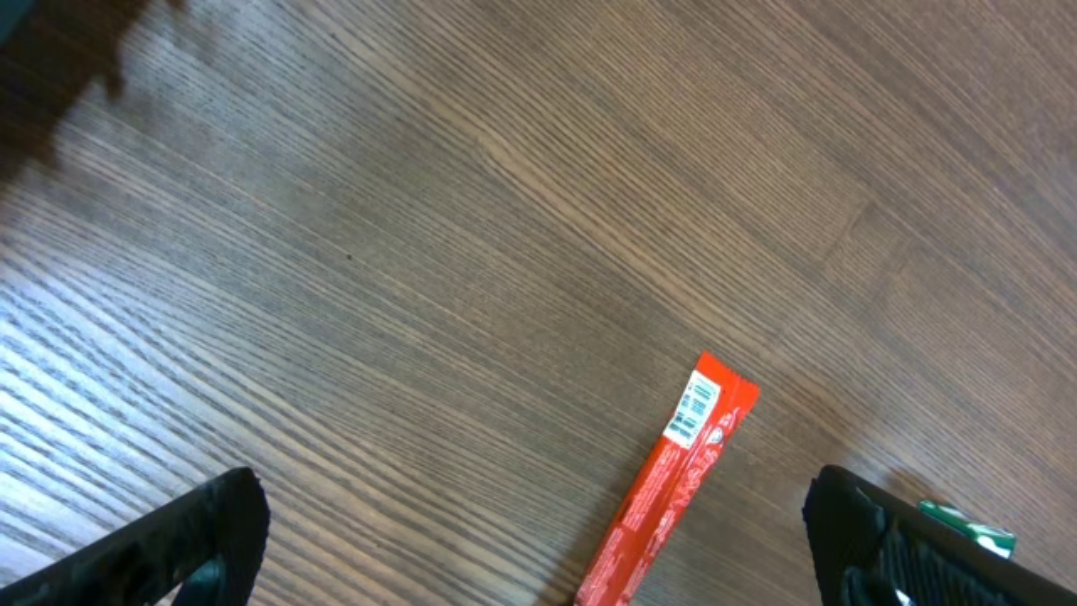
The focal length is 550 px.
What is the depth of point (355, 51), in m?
0.21
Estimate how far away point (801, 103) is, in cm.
25.0
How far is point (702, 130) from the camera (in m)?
0.24
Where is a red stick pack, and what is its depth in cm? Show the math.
Location: (719, 396)
Opposite edges: (637, 476), (688, 504)
Span in the image = sqrt((688 - 637)**2 + (504 - 476)**2) = 58 px
True span ~ 2.8 cm
Depth = focal length * true span / span in the image = 550 * 2.8 / 58 = 26.6 cm
